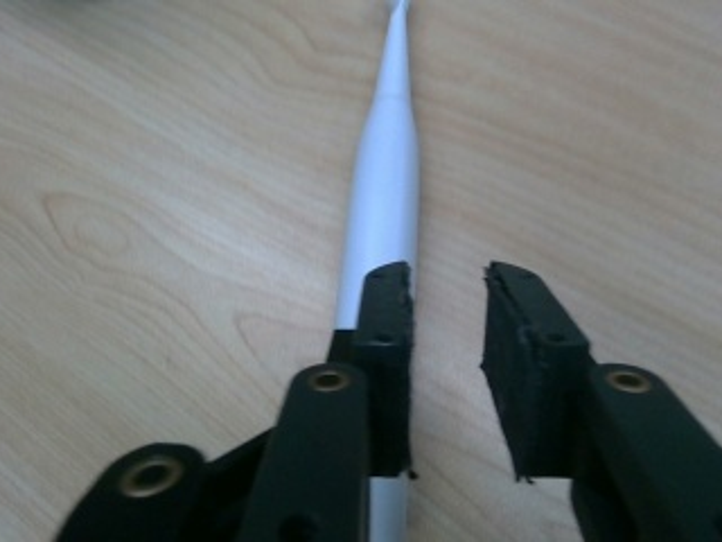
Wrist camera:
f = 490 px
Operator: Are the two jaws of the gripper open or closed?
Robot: They are open.
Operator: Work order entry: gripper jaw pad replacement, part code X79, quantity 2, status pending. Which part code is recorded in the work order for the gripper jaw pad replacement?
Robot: The recorded part code is X79.
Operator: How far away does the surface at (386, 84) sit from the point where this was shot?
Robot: The camera is 19.7 cm from the surface at (386, 84).
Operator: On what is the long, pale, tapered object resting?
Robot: A light wood-grain surface.
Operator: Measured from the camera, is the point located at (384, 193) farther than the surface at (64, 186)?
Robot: nope
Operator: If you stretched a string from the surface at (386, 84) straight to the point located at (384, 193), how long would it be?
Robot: Roughly 5.7 cm.
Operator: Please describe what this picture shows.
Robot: The picture shows a black two-jaw gripper above a light wood-grain surface, on which lies a long, slender, pale object that tapers towards the top of the view.
